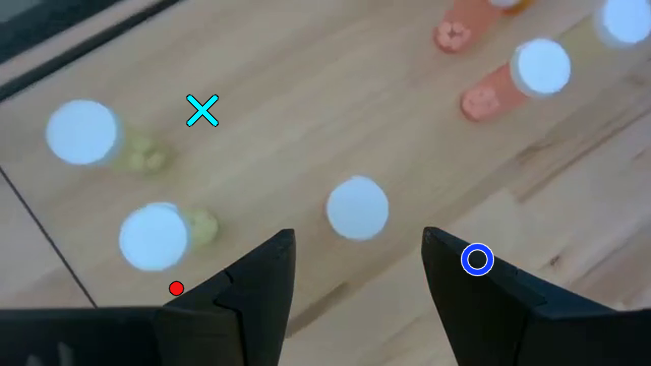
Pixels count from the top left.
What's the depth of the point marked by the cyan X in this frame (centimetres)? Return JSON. {"estimate_cm": 19}
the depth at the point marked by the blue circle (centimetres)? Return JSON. {"estimate_cm": 8}
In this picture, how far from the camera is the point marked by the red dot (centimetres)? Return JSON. {"estimate_cm": 19}
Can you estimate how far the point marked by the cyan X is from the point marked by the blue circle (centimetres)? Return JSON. {"estimate_cm": 17}
